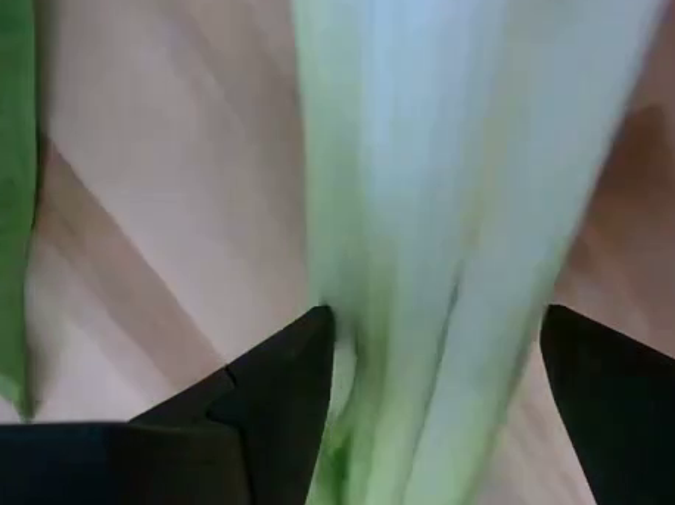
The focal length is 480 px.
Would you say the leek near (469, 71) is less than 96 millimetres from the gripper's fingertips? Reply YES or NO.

YES

